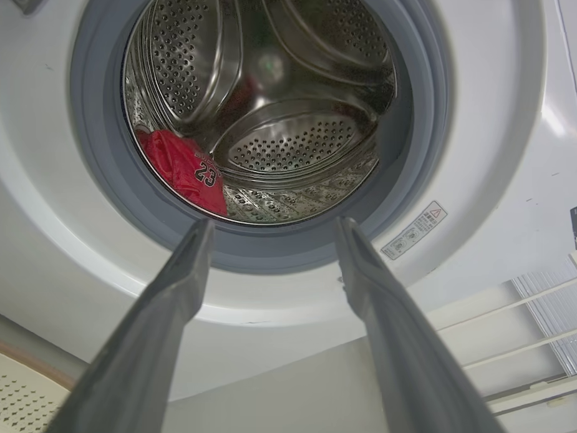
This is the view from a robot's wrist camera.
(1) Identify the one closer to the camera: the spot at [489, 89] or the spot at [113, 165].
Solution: The spot at [489, 89].
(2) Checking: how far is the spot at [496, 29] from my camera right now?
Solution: 22.9cm.
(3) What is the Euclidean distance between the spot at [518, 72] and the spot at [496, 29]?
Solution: 4.0cm.
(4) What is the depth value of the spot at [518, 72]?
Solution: 24.3cm.
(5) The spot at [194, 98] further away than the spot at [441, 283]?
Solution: Yep.
